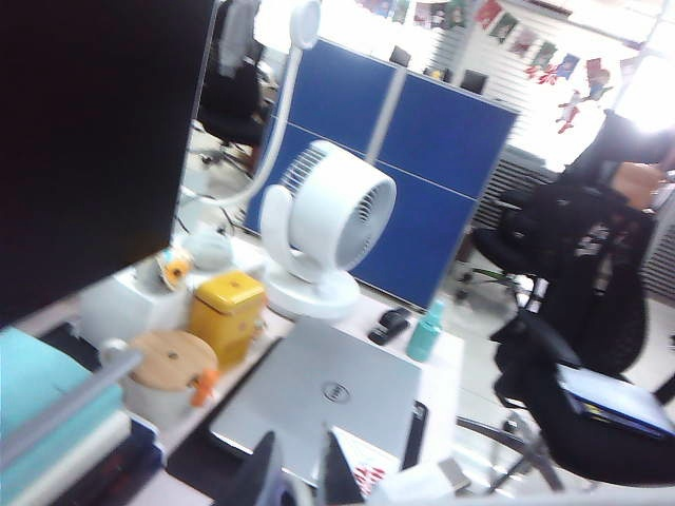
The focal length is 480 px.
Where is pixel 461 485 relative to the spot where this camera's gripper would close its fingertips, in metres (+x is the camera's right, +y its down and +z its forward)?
(0.112, 0.169, 0.335)

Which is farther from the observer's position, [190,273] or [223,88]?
[223,88]

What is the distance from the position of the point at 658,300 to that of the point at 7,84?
525.1 centimetres

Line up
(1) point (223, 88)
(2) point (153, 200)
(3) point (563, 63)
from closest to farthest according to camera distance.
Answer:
(2) point (153, 200)
(1) point (223, 88)
(3) point (563, 63)

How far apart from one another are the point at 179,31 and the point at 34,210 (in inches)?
7.84

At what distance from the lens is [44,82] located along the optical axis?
0.315 meters

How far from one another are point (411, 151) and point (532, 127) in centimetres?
266.0

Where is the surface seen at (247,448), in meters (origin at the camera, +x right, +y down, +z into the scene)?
(-0.114, 0.223, 0.551)

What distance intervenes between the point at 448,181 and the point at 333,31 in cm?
262.6

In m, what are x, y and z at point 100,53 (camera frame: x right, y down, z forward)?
(-0.179, -0.147, 0.351)

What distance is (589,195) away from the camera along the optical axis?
1898mm

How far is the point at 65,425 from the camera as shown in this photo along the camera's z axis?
417 millimetres

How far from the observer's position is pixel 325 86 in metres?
2.592

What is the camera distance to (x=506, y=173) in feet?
15.238

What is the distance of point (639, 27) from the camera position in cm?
428.2

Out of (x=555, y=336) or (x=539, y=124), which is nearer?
(x=555, y=336)

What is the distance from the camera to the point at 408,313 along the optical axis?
0.996 metres

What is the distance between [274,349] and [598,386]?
1.256 meters

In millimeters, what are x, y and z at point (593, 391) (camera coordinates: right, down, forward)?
(770, 429, 1502)

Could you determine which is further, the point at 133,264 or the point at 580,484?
the point at 580,484

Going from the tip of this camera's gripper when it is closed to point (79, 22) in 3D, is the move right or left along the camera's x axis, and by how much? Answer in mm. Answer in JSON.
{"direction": "left", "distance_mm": 169}

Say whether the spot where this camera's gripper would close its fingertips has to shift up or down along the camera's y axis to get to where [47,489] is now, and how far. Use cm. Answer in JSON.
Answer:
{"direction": "down", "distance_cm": 15.7}

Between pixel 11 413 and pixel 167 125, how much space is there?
0.948 ft

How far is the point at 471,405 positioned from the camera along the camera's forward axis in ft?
7.000

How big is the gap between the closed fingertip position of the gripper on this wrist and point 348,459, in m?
0.534

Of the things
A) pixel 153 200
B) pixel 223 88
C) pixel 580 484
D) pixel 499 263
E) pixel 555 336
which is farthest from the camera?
pixel 223 88

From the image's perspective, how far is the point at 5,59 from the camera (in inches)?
11.11
